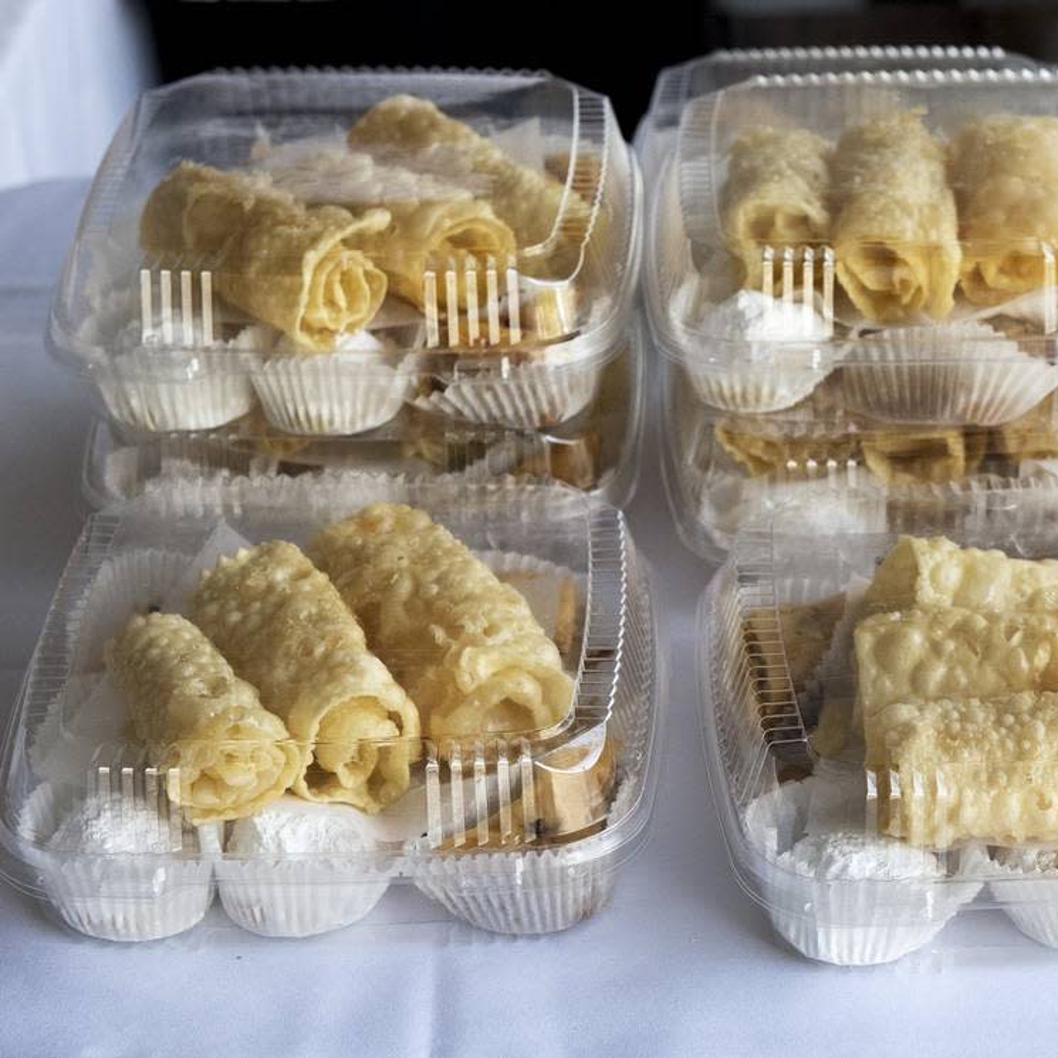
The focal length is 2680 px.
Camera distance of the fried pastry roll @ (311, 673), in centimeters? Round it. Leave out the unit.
85
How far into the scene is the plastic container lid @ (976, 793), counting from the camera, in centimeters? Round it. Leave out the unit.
83
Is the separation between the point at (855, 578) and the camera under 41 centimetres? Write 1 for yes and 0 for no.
0
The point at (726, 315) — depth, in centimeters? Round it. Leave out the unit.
99
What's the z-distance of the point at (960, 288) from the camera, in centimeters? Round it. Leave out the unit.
99
